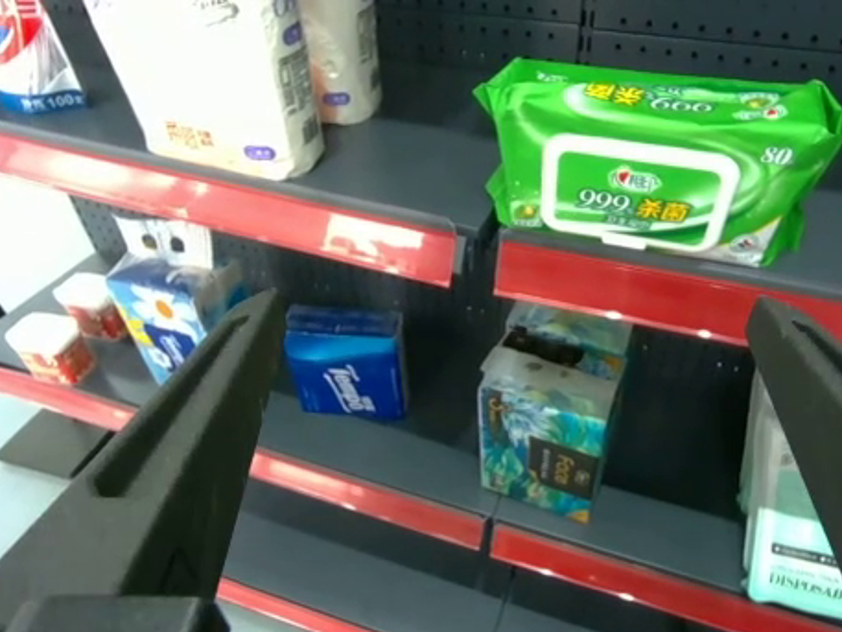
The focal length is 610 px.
Input: How far does the green wipes pack at (662, 163) extend at its longest, in centimetres? Reply in plain English.
Output: Tip to tip, the green wipes pack at (662, 163) measures about 18.7cm.
Input: Would you mind estimating how wide the green wipes pack at (662, 163) is, in centimetres? Reply in plain English.
Output: The green wipes pack at (662, 163) has a width of 10.8cm.
